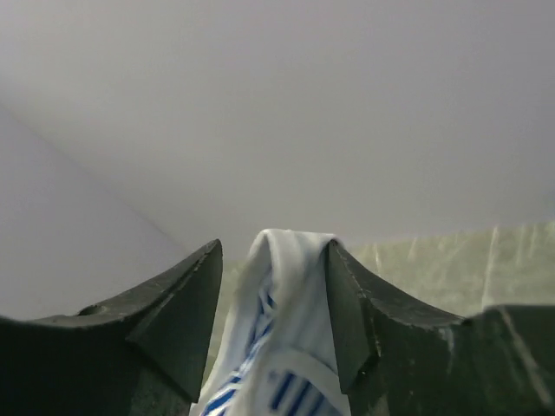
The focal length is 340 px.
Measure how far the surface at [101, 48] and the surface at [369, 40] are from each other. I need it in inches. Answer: 16.1 inches
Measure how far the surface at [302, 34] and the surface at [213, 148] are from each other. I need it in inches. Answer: 11.3 inches
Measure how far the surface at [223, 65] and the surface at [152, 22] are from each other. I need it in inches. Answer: 4.4 inches
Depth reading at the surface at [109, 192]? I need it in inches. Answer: 34.0 inches
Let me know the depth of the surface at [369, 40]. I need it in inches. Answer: 17.3 inches
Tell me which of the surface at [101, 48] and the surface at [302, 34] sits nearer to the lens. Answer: the surface at [302, 34]
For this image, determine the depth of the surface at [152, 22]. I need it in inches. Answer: 18.8 inches
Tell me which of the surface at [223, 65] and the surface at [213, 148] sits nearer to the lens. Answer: the surface at [223, 65]
